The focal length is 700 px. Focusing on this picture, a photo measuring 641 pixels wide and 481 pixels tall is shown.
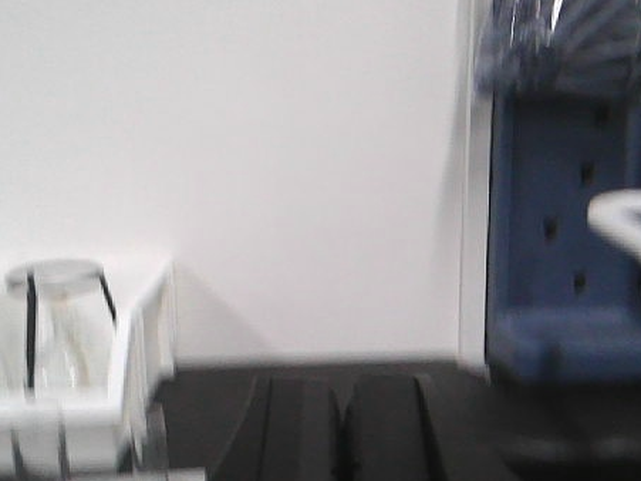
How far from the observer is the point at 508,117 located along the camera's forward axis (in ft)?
2.307

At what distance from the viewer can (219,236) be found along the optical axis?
754 mm

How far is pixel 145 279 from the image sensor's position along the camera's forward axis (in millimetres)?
745

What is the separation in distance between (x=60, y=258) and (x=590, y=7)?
1.901ft

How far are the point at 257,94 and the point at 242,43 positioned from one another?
0.052 m

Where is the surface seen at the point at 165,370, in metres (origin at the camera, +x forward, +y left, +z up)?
(0.739, 0.160, -0.136)

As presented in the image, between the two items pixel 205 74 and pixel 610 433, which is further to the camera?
pixel 205 74

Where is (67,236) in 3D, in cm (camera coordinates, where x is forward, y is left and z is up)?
(75.1, 26.5, 0.3)

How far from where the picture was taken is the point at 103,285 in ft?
2.146

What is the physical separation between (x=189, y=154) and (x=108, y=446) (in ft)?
1.002

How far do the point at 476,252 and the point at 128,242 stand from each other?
37.0 cm

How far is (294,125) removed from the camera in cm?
73.2

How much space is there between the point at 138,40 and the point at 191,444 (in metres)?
0.394

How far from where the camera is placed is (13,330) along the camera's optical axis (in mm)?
686

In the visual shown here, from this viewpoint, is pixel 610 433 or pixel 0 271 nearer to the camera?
pixel 610 433

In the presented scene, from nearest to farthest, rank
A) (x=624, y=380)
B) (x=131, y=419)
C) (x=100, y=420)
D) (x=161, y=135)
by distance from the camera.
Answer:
(x=100, y=420)
(x=131, y=419)
(x=624, y=380)
(x=161, y=135)

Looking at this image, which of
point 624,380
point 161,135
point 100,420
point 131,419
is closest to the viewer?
point 100,420

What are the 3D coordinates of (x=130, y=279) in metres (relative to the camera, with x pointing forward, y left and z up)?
(0.748, 0.200, -0.041)

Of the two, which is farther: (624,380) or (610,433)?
(624,380)

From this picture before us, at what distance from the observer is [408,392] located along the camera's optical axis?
11.1 centimetres

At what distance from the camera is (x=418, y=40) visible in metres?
0.718

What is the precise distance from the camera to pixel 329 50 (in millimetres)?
717

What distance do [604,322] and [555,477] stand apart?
20.8 cm
